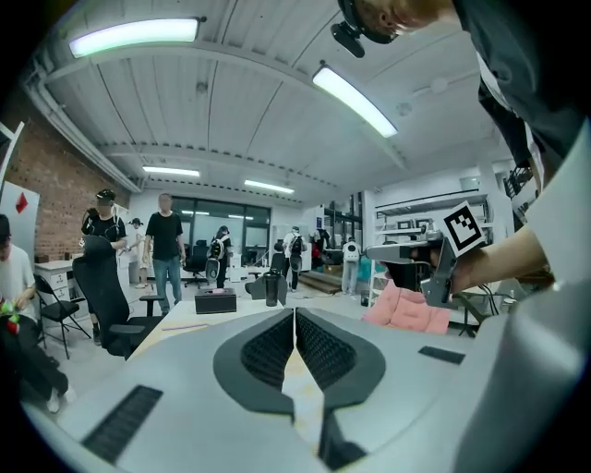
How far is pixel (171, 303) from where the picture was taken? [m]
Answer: 1.94 m
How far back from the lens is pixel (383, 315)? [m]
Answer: 1.03 m
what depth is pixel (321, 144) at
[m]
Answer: 2.17 m
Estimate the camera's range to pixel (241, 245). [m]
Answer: 4.68 m
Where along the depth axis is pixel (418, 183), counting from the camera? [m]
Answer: 5.22 m
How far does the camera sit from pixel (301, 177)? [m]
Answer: 3.33 m
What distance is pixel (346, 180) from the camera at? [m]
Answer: 3.44 m
